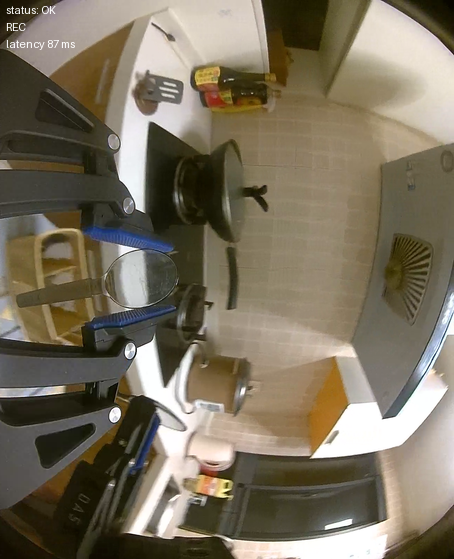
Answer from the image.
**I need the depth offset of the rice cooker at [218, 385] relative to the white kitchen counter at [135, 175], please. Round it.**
The distance from the camera to the rice cooker at [218, 385] exceeds that to the white kitchen counter at [135, 175] by 0.41 meters.

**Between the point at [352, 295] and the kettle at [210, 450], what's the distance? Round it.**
Taking depth into account, the point at [352, 295] and the kettle at [210, 450] are 1.03 meters apart.

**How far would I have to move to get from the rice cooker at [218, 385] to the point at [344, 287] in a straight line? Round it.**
Measured point to point, the rice cooker at [218, 385] and the point at [344, 287] are 0.70 meters apart.

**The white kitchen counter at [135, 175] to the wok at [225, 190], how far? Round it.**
A straight line from the white kitchen counter at [135, 175] to the wok at [225, 190] would be 0.21 meters long.

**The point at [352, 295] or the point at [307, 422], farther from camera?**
Between the point at [352, 295] and the point at [307, 422], the greater distance from the camera belongs to the point at [307, 422].

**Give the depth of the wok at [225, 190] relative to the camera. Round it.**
The camera is separated from the wok at [225, 190] by 0.47 meters.

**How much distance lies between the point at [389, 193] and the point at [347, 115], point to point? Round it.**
Taking depth into account, the point at [389, 193] and the point at [347, 115] are 0.39 meters apart.

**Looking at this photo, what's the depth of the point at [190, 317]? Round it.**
The point at [190, 317] is at a depth of 0.71 meters.

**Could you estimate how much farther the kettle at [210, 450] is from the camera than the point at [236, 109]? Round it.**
The difference in camera distance, the kettle at [210, 450] minus the point at [236, 109], is 0.13 meters.

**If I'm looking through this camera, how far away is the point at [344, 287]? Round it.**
Measured from the camera, the point at [344, 287] is 0.87 meters away.

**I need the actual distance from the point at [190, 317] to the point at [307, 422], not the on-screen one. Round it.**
The segment joining the point at [190, 317] and the point at [307, 422] has a length of 1.12 meters.

